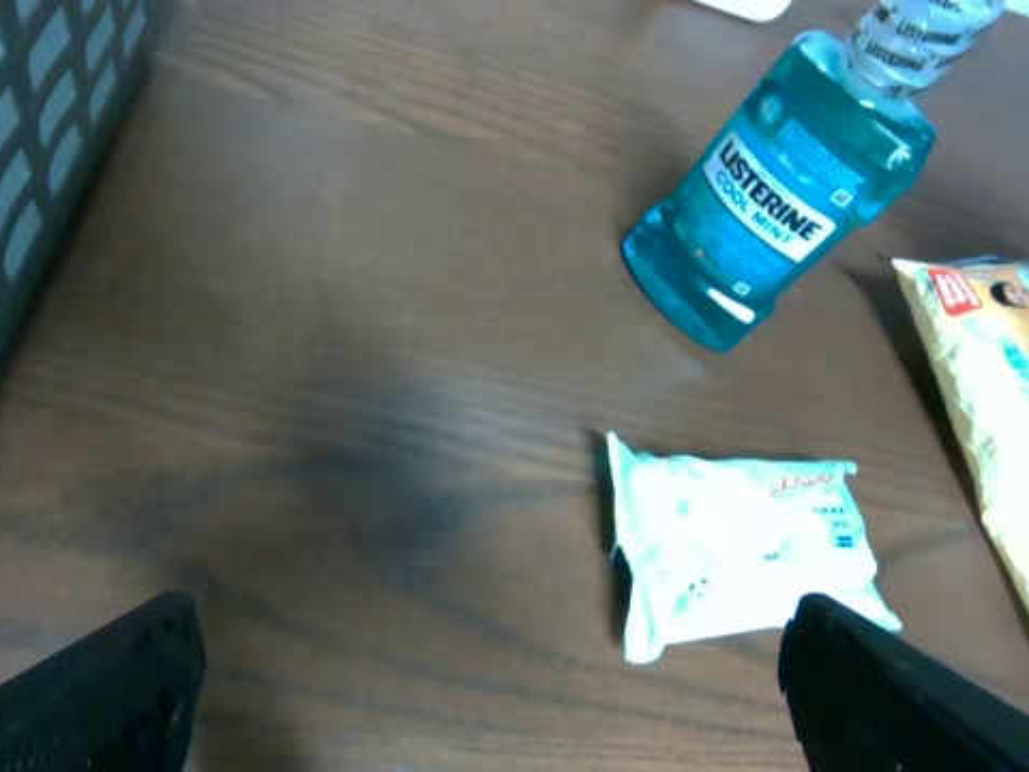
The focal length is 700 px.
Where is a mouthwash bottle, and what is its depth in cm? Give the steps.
Position in the image: (817, 153)
Endpoints: (754, 90), (888, 205)
Apparent size = sqrt((888 - 754)^2 + (205 - 90)^2) = 177 px
Physical size: about 6.5 cm
Depth = focal length * physical size / apparent size = 700 * 6.5 / 177 = 25.7 cm
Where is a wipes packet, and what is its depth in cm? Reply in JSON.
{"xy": [742, 537], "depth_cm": 27.2}
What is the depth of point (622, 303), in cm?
34.3
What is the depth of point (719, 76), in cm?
45.7
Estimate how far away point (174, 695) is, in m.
0.093
